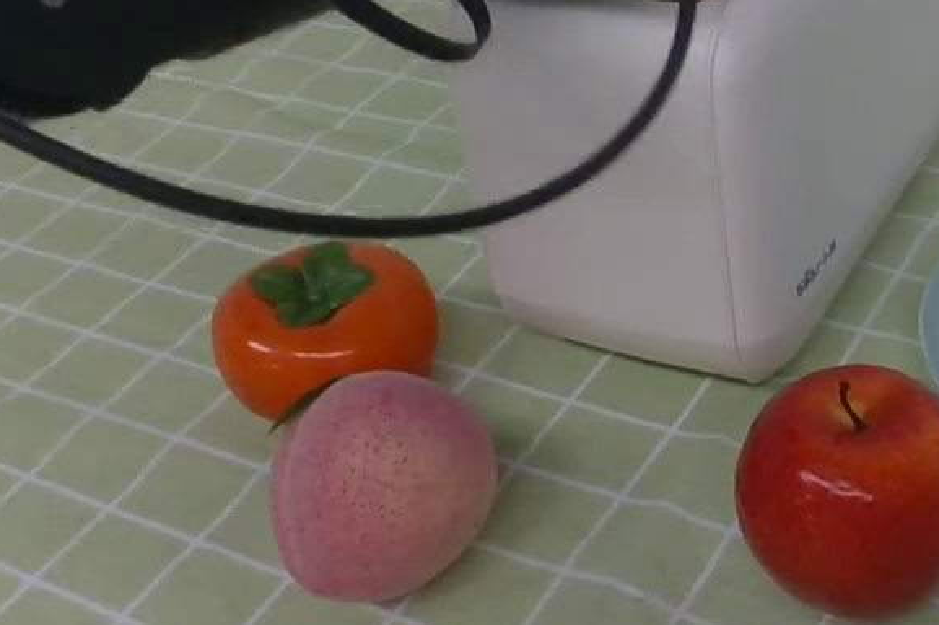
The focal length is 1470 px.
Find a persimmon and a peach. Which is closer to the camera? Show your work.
Persimmon: at (327, 314), depth ≈ 57.8 cm
Peach: at (386, 456), depth ≈ 49.2 cm
Comparison: 49.2 < 57.8
Answer: peach
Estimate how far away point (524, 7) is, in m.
0.515
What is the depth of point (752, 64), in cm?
48.7
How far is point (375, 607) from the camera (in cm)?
53.1
